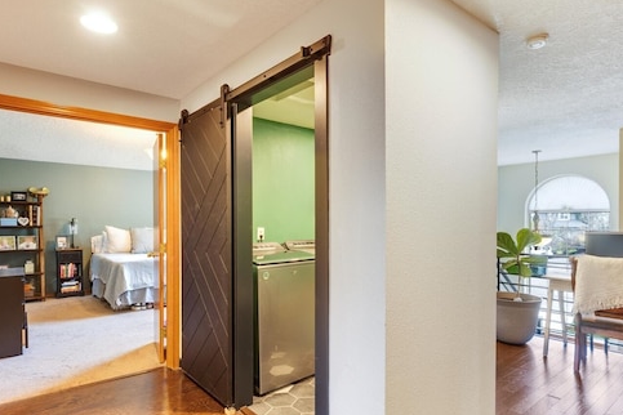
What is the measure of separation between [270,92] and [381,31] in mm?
897

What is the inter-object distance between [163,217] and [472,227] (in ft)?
8.13

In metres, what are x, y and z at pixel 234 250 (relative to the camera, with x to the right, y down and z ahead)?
(-0.51, 0.29, 2.46)

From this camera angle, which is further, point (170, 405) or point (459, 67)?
point (170, 405)

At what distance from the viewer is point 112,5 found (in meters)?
1.83

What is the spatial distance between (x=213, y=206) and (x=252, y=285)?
617 mm

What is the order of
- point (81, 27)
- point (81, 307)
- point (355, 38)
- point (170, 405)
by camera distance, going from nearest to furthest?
point (355, 38), point (81, 27), point (170, 405), point (81, 307)

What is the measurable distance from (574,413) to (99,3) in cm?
361

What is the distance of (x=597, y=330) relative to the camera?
3063 millimetres

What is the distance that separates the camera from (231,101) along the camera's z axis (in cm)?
247

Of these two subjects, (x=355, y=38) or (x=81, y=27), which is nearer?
(x=355, y=38)

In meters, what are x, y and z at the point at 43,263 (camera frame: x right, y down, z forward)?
(-4.51, 0.95, 6.15)

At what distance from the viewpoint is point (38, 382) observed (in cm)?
286

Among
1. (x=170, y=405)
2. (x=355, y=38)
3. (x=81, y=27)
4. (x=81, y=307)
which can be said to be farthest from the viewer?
(x=81, y=307)

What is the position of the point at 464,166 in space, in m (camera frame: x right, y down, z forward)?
(0.76, -0.20, 1.92)

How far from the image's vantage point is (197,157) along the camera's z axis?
2851 millimetres

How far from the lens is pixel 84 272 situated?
21.5 ft

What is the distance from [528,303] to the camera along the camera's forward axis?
3.73m

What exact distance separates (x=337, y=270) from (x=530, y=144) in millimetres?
4841

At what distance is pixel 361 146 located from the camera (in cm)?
164

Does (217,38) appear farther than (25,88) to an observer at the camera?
No

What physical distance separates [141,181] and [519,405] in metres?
7.08

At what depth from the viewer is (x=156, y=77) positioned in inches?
108
